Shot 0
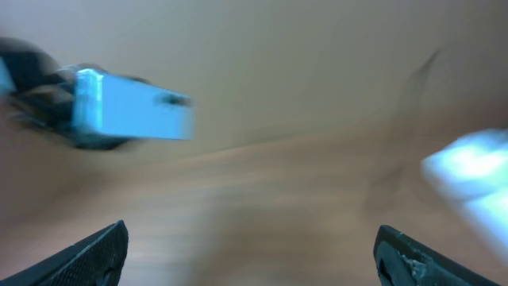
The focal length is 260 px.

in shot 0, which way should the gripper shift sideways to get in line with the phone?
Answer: Left.
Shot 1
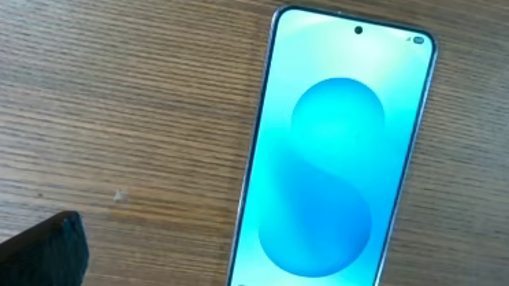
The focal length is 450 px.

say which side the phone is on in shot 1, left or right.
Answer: Right.
